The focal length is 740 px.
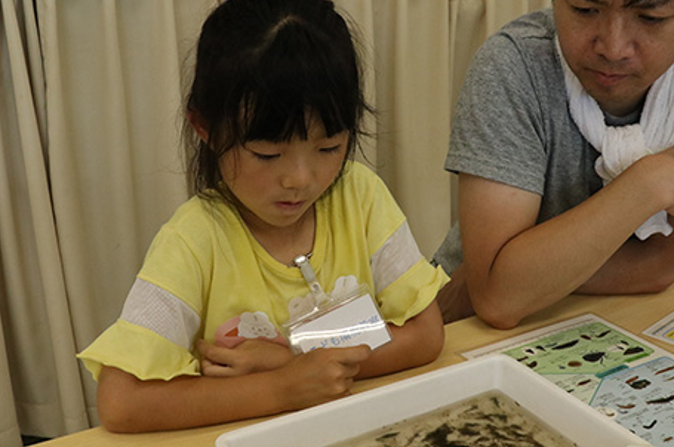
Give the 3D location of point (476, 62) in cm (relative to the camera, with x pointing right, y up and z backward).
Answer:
(24, 27, -125)

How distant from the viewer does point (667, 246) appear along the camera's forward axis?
121 centimetres

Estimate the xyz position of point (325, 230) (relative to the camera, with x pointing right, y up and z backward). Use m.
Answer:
(-0.02, -0.01, -1.10)

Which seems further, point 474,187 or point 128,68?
point 128,68

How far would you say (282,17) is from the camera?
921 mm

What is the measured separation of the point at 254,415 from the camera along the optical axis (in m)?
0.90

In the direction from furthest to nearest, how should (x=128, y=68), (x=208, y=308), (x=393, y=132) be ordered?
1. (x=393, y=132)
2. (x=128, y=68)
3. (x=208, y=308)

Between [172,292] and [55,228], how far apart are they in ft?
3.85

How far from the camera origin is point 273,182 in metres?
0.92

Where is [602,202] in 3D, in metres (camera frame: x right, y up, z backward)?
(0.39, 0.03, -1.09)

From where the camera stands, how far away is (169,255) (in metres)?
0.97

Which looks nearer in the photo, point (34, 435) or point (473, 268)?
point (473, 268)

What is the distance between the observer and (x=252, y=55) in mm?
897

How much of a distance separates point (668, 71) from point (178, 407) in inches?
35.8

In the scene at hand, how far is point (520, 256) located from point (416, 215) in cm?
142

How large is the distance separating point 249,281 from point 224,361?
133 millimetres

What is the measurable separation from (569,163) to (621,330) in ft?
1.01

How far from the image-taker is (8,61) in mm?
1895

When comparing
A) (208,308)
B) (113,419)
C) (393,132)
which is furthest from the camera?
(393,132)

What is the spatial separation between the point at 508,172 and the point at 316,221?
313 millimetres

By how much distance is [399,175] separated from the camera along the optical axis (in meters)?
2.48

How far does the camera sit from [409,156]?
246 cm

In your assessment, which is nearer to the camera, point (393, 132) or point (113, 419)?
point (113, 419)
